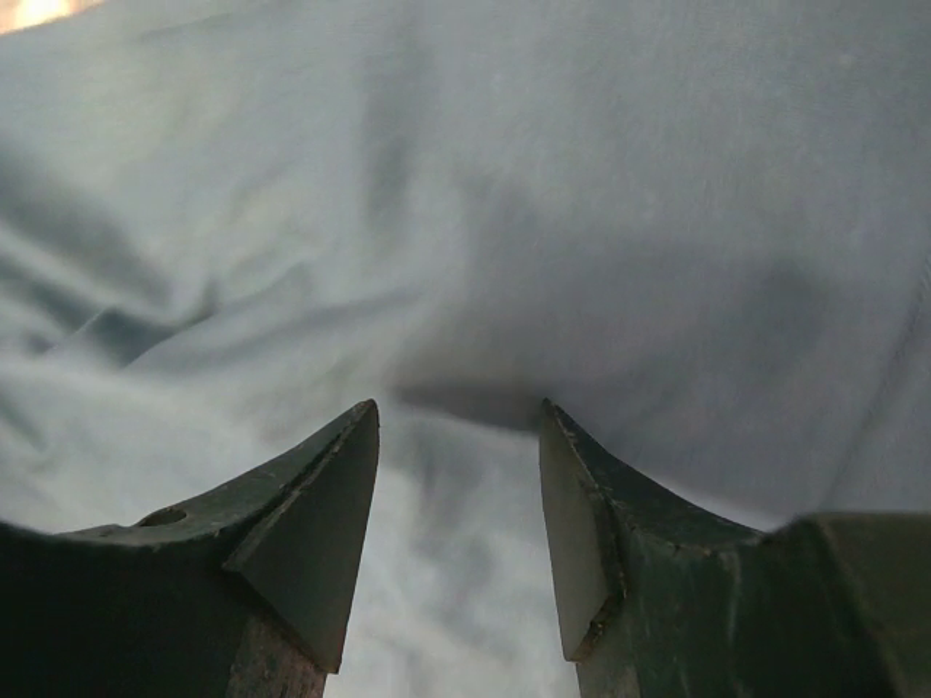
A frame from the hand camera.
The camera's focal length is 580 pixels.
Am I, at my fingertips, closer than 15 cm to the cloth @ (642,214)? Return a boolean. true
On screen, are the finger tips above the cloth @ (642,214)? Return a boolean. false
